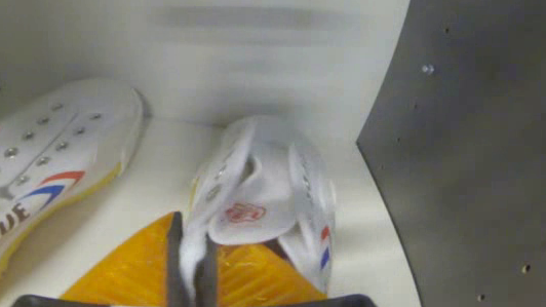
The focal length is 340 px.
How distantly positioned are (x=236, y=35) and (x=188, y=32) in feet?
0.12

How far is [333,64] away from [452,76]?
105 mm

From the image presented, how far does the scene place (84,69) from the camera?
239 mm

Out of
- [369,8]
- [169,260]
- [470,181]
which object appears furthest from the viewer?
[369,8]

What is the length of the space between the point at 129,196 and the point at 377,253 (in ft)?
0.54

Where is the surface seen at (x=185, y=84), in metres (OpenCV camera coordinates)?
(-0.070, -0.063, 0.259)

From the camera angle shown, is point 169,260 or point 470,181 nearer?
point 169,260

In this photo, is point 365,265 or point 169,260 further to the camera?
point 365,265

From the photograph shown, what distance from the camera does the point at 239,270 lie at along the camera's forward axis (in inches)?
4.31

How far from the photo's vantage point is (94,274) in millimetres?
96

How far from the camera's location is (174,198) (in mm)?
210

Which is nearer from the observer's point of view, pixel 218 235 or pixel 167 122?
pixel 218 235

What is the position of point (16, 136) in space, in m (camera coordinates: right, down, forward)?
(-0.156, -0.004, 0.165)

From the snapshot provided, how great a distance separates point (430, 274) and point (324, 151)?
0.508 ft

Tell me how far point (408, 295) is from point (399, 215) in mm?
68

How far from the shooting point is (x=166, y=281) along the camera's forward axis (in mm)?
98

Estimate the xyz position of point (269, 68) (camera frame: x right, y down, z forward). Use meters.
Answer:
(-0.002, -0.076, 0.255)

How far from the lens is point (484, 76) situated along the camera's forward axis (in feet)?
0.49

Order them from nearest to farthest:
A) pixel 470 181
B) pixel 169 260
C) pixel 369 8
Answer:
pixel 169 260 < pixel 470 181 < pixel 369 8

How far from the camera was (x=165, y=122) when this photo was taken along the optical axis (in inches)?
10.82

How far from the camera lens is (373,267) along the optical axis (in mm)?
195

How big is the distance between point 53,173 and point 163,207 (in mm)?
72

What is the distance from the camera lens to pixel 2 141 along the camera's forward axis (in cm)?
15.8
